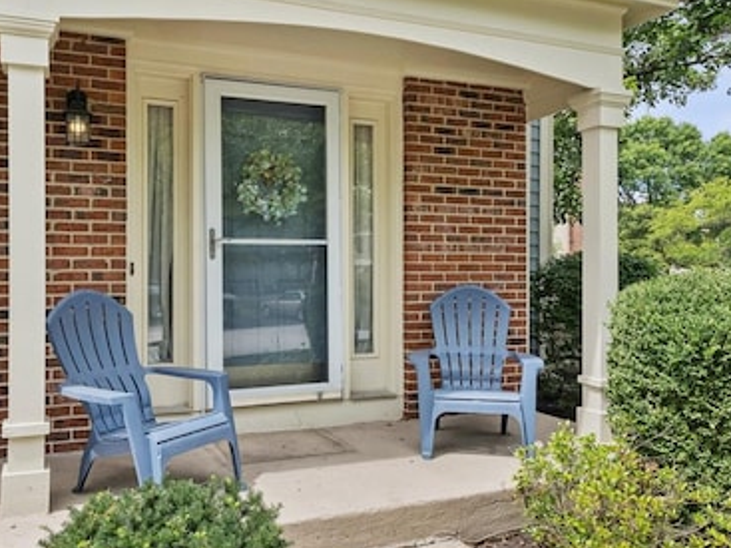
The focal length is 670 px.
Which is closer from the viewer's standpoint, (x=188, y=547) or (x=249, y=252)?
(x=188, y=547)

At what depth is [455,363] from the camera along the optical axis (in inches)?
165

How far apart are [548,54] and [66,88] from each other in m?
2.62

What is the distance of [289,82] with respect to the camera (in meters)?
4.10

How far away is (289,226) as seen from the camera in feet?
13.6

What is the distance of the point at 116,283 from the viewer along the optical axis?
362cm

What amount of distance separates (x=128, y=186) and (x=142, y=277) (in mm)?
525

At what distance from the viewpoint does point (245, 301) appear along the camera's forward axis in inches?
159

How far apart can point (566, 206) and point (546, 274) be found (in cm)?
513

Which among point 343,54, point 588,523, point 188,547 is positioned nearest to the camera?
point 188,547

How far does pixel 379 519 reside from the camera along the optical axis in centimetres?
284

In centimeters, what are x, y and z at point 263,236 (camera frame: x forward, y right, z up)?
(407, -63, 23)

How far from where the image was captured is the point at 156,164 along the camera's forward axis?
12.6ft

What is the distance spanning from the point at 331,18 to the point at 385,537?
7.81ft

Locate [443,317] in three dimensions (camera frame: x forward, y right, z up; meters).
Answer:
(4.28, 0.47, -0.27)

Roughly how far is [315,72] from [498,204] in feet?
5.24

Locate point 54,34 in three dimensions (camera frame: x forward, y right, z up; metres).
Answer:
(2.82, -1.35, 1.04)

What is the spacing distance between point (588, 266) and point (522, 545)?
5.35ft

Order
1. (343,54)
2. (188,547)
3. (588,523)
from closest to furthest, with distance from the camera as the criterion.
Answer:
(188,547) → (588,523) → (343,54)

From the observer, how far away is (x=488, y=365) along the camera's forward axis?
4.21m

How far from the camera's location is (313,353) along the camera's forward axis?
4238mm
